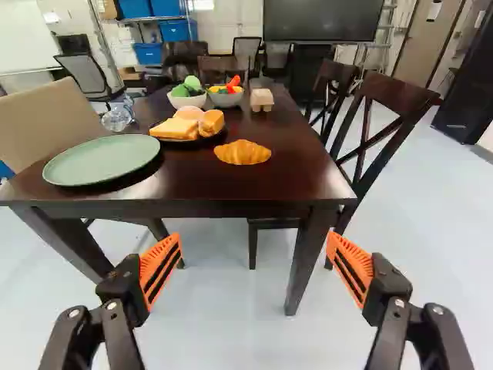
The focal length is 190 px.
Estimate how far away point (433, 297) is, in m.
0.875
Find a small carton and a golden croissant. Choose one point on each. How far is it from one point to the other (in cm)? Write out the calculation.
Small carton: pixel (262, 99), depth ≈ 75.3 cm
Golden croissant: pixel (243, 153), depth ≈ 43.8 cm
Gap across the image ≈ 29.4 cm
Depth gap = 75.3 - 43.8 = 31.5 cm
Total distance = √(gap across the image² + depth gap²) = √(29.4² + 31.5²) = 43.1 cm
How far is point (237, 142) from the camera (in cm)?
44.9
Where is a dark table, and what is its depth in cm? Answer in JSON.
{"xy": [254, 186], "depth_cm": 38.9}
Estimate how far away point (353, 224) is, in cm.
122.2
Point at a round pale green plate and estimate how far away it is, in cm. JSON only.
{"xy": [104, 161], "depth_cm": 46.0}
